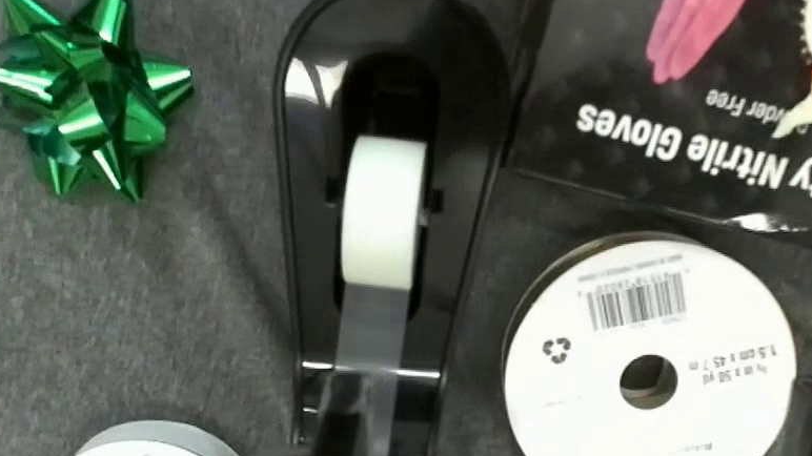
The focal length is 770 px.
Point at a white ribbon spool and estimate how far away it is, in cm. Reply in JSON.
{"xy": [576, 434], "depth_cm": 27.3}
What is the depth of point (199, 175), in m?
0.267
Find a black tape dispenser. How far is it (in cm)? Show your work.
Pixel: (457, 203)
Opposite edges: (281, 213), (474, 254)
Size in pixels = sqrt((474 - 281)**2 + (254 - 213)**2) = 197 px
Real size ~ 5.5 cm
Depth = focal length * real size / size in pixels = 770 * 5.5 / 197 = 21.5 cm
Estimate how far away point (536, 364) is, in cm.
26.5
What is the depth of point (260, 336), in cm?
28.3
